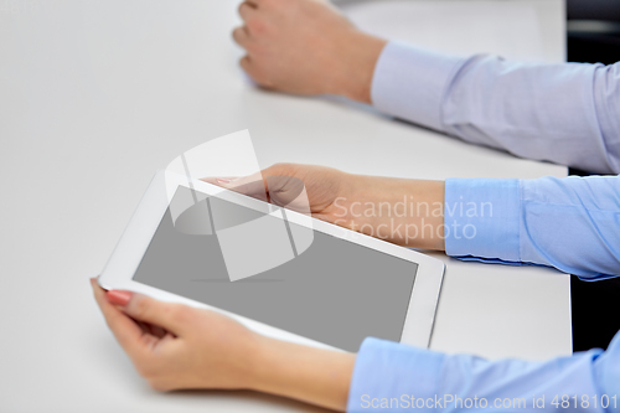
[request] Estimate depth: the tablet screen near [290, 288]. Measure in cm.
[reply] 67.7 cm
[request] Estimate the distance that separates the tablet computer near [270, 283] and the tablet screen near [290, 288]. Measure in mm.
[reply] 15 mm
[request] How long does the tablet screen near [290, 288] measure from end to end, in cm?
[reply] 19.0 cm
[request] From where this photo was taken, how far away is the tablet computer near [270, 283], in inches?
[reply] 26.6 in
